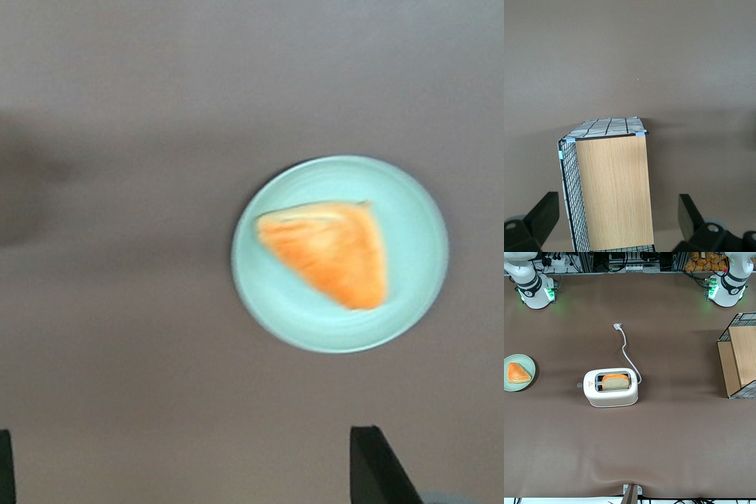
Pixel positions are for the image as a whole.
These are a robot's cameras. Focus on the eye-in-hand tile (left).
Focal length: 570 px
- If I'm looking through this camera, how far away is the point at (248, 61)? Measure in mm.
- Approx. 523mm.
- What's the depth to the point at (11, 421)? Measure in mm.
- Approx. 662mm.
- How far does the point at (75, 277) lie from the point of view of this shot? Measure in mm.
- Approx. 600mm.
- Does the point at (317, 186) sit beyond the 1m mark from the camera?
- No.
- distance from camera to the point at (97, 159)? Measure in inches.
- Approx. 22.0in.
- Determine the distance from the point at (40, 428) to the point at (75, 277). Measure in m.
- Approx. 0.199m.
